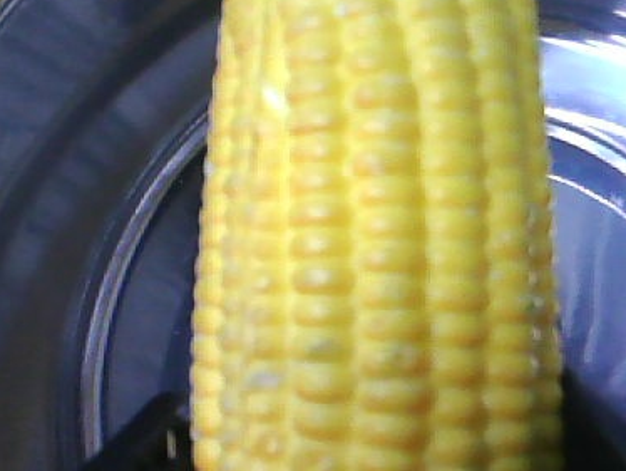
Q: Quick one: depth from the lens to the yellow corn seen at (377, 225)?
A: 0.088 metres
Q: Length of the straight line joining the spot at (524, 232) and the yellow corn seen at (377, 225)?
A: 0.019 metres
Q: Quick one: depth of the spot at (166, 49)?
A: 0.203 metres
